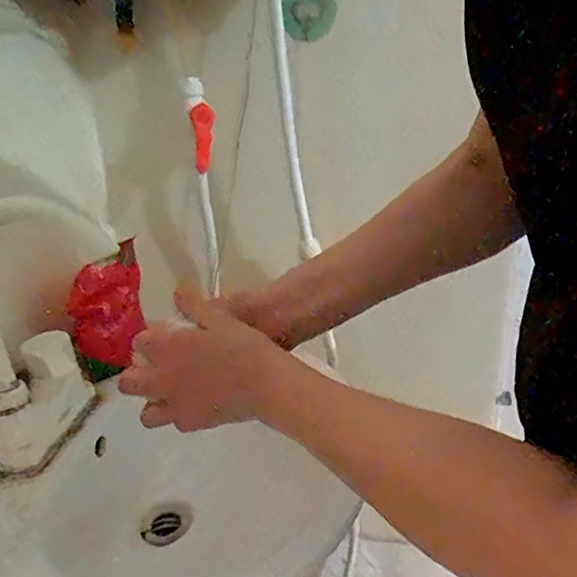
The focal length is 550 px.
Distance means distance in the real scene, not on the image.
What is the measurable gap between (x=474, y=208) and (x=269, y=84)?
1.254 feet

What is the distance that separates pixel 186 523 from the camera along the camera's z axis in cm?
66.6

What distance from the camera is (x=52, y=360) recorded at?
629mm

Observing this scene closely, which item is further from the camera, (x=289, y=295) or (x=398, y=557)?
(x=398, y=557)

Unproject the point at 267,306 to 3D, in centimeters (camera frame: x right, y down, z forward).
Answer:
(-1.7, 1.6, 46.2)

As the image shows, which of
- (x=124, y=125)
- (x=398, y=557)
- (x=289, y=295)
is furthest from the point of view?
(x=398, y=557)

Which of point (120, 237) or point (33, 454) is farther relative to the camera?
point (120, 237)

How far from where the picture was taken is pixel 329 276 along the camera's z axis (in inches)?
18.21

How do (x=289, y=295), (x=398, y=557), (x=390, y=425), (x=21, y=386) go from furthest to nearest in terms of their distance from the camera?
1. (x=398, y=557)
2. (x=21, y=386)
3. (x=289, y=295)
4. (x=390, y=425)

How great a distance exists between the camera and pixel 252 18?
25.81 inches

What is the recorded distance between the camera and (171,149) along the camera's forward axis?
0.72 metres

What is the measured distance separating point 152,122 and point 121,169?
0.282ft

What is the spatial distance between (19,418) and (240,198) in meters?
0.40

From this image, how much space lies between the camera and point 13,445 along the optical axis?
53.0cm

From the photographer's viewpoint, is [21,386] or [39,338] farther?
[39,338]

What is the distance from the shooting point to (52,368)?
2.063ft

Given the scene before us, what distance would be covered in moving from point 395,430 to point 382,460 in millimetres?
20

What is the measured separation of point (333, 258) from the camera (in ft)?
1.51

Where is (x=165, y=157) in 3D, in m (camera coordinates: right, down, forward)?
(-0.160, -0.169, 0.708)

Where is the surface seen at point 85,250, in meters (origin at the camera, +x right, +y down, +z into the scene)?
(-0.220, -0.041, 0.592)

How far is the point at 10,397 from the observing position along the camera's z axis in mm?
531

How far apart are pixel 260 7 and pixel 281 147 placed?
192 mm
